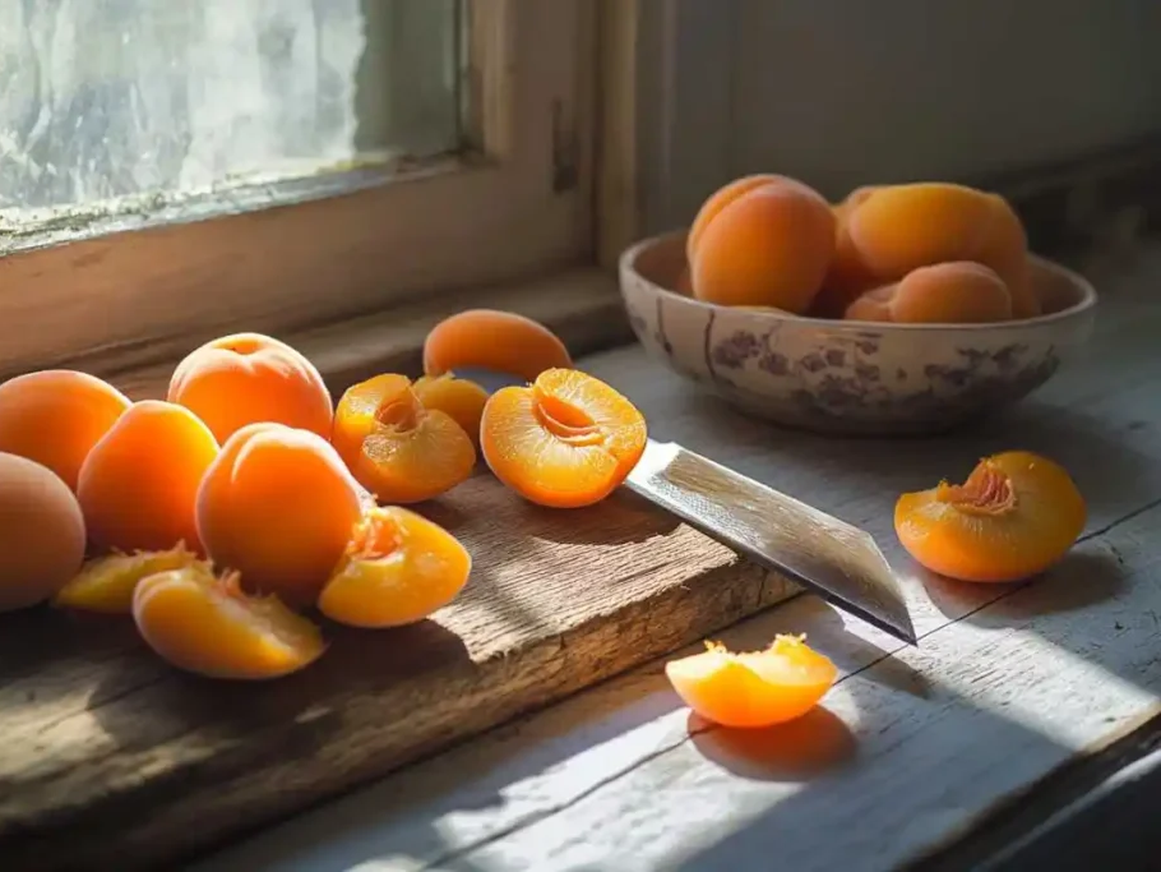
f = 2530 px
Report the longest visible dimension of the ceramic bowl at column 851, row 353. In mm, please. 139
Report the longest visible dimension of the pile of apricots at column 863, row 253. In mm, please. 113
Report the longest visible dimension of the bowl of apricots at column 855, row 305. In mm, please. 154
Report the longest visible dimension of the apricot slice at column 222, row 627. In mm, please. 50
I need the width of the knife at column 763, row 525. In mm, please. 20
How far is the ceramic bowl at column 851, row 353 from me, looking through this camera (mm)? 815
